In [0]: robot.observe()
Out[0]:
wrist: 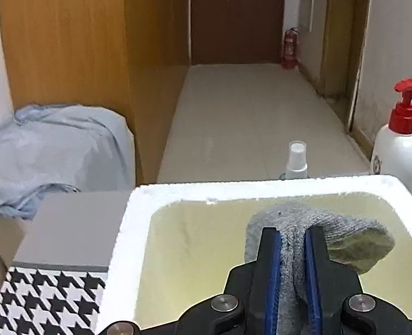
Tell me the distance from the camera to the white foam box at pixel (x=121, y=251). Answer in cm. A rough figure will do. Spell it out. seventeen centimetres
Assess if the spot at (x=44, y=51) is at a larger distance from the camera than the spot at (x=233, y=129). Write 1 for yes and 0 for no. 0
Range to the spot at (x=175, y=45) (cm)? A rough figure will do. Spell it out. two hundred fifty-nine centimetres
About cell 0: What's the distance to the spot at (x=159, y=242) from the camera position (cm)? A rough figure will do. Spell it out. twenty centimetres
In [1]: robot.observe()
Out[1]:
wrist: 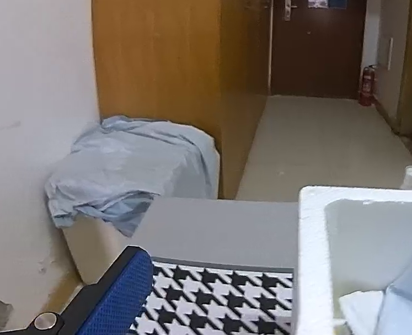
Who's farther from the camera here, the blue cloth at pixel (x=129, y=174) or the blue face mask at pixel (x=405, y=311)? the blue cloth
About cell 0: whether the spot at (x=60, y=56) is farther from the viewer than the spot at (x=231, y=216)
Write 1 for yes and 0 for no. 1
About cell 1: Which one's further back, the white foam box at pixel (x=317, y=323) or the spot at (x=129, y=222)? the spot at (x=129, y=222)
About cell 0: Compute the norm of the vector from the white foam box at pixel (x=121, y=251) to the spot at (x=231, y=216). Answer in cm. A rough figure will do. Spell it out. seven centimetres
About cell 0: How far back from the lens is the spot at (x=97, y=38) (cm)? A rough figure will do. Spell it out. one hundred twenty-one centimetres
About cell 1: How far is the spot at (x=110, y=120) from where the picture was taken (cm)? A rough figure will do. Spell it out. one hundred fifty-one centimetres
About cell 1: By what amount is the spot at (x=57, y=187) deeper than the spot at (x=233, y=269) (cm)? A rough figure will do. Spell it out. seventy-four centimetres
